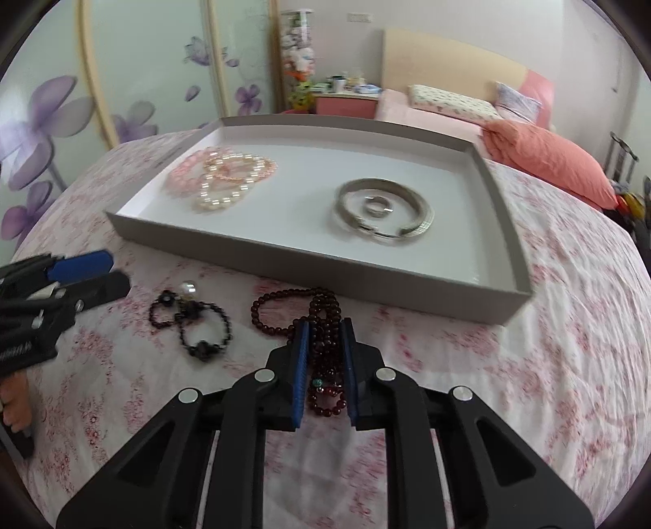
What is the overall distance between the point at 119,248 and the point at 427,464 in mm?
266

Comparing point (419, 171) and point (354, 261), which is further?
point (419, 171)

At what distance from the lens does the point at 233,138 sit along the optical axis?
0.294 meters

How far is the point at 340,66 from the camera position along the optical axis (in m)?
1.599

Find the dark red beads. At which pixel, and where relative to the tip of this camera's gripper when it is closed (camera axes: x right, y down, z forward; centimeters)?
(321,325), offset (-0.3, -0.6, -0.9)

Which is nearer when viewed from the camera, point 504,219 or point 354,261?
point 354,261

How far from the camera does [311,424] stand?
10.1 centimetres

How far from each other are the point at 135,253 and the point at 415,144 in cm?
30.6

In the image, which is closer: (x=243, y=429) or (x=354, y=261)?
(x=243, y=429)

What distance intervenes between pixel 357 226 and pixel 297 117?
0.616ft

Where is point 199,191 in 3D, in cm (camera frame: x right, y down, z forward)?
(-12.5, -7.2, 22.0)

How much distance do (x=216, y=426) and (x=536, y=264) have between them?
0.239 m

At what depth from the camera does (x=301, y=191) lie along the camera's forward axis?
0.692 ft

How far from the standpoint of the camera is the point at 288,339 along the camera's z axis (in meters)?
0.128

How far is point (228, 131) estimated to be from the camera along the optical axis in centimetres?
29.2

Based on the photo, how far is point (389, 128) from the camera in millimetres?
250

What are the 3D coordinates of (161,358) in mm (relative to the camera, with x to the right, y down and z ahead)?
(-97, 56, 119)

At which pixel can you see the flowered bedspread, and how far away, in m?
(529, 366), 0.107 m

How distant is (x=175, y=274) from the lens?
0.158 meters
